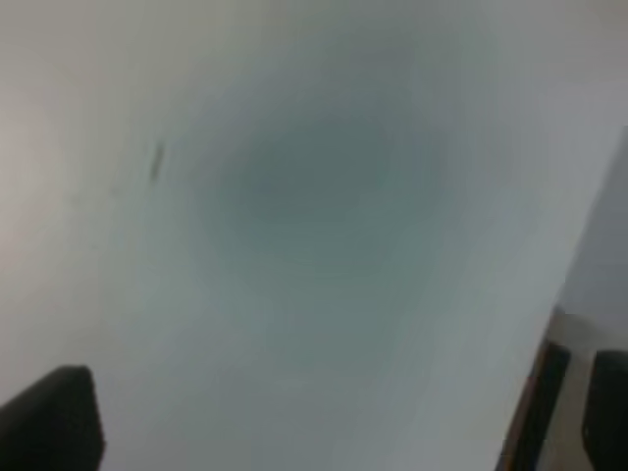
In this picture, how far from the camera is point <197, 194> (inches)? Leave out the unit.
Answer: 12.5
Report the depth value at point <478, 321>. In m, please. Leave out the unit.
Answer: 0.389
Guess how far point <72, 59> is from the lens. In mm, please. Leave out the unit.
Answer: 284
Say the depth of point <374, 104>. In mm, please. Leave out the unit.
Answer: 333
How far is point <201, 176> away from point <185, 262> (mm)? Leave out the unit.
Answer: 48
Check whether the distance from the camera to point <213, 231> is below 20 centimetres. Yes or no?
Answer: no
